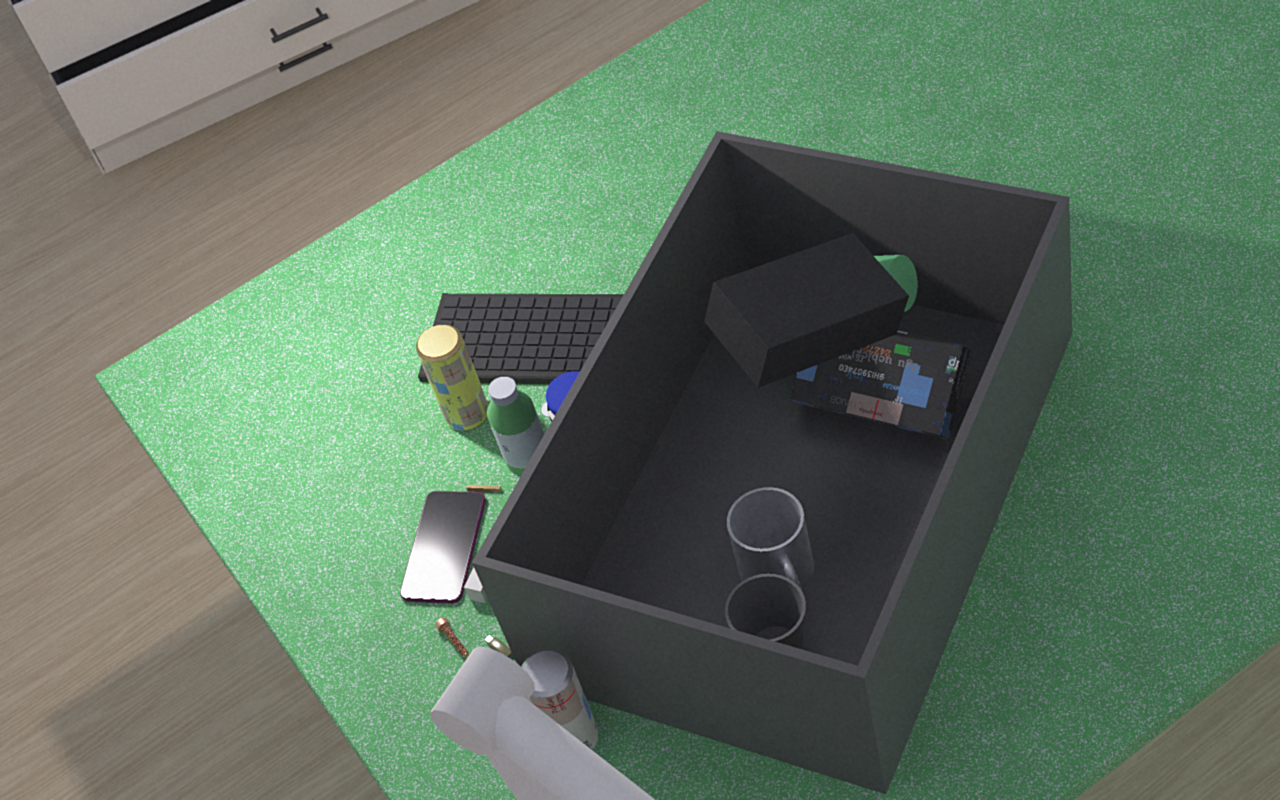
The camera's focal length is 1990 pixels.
Question: Could you work out the distance between the mug at 770,528 and the plug at 498,646?
A) 0.51 metres
B) 0.84 metres
C) 0.31 metres
Answer: C)

Question: In three-dimensional space, how far apart are the spot at 254,533 and the can at 561,694?
A) 0.81 metres
B) 1.94 metres
C) 0.52 metres
D) 1.25 metres
Answer: C)

Question: Looking at this photo, is the spot at 167,537 or the spot at 254,533 farther from where the picture was taken?
A) the spot at 254,533
B) the spot at 167,537
Answer: B)

Question: Is the separation between the spot at 402,536 and the camera under 3.1 metres?
A) No
B) Yes
Answer: B)

